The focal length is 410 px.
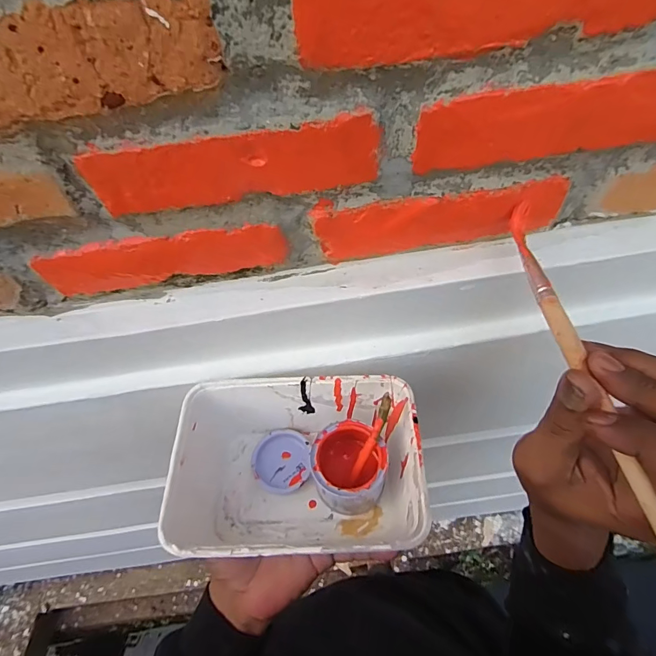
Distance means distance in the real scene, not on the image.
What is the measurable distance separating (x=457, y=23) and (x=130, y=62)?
14.1cm

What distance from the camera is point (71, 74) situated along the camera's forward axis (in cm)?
17.7

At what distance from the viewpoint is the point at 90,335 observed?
293 millimetres

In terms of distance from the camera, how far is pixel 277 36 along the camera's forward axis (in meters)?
0.177

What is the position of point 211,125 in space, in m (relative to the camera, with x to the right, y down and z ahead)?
(-0.058, -0.101, 0.207)

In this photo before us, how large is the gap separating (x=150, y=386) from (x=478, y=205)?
0.938 ft

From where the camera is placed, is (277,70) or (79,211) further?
(79,211)

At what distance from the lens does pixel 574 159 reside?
246mm

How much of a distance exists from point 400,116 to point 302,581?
34.5cm

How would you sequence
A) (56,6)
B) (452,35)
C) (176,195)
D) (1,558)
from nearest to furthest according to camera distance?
(56,6) → (452,35) → (176,195) → (1,558)

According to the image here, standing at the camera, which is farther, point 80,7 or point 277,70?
point 277,70

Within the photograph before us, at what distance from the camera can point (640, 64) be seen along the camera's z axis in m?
0.198

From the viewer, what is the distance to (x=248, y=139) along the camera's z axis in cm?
21.1

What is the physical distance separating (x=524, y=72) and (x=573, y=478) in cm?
21.1

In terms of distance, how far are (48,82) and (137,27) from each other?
4.8cm

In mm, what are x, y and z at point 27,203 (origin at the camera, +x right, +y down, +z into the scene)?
(-166, -69, 229)

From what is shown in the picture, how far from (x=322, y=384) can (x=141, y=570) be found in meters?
1.504

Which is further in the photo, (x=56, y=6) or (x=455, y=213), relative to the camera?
(x=455, y=213)

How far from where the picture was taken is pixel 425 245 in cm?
28.8

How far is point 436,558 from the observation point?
1.397 metres

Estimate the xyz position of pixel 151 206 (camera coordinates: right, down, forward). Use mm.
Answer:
(-103, -71, 241)

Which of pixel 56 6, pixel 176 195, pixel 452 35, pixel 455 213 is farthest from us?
pixel 455 213

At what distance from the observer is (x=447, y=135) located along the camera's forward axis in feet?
0.720
